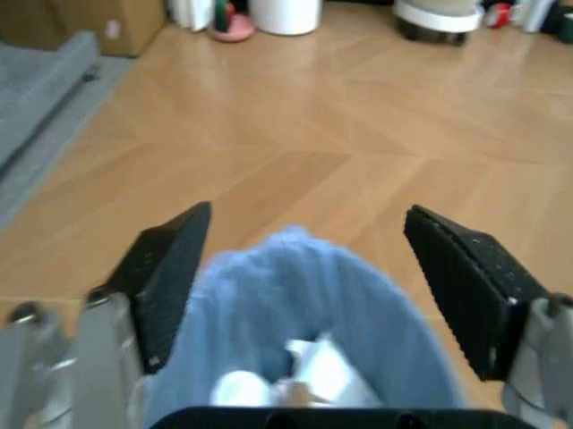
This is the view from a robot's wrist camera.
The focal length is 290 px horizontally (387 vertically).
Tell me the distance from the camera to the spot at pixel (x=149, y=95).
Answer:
0.967 metres
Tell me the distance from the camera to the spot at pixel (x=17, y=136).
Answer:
0.701 metres
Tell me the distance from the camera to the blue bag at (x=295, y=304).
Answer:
0.324 metres
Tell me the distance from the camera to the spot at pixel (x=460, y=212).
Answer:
0.716 metres
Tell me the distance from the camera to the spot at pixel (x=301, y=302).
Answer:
0.322 metres
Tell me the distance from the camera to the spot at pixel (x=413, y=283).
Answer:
0.589 metres
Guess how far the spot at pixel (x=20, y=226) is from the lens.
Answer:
0.619 metres
